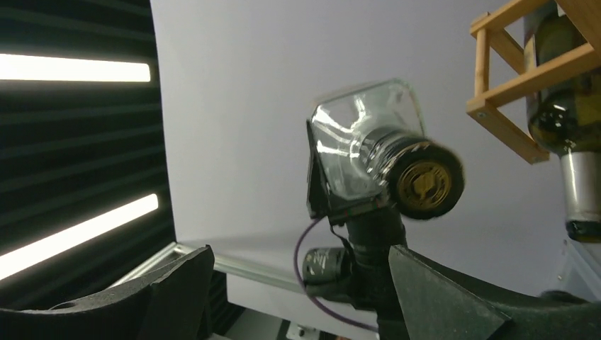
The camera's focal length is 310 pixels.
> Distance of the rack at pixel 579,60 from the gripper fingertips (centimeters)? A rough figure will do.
26 cm
